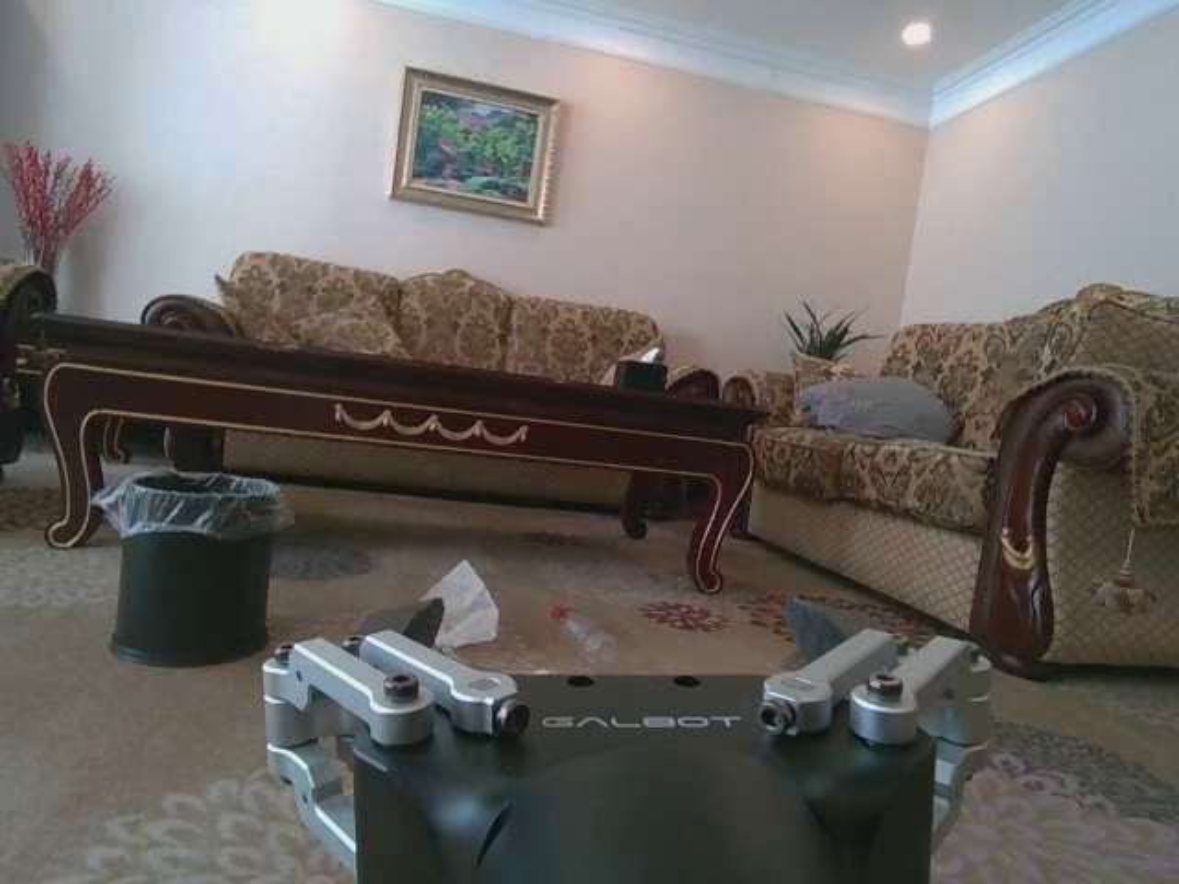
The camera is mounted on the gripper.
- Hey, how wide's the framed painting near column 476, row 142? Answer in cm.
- about 79.0 cm
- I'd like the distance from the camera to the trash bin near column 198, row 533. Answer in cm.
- about 105.6 cm
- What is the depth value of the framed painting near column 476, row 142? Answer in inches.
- about 145.5 in
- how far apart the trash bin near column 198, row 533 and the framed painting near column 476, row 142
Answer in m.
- about 3.135 m
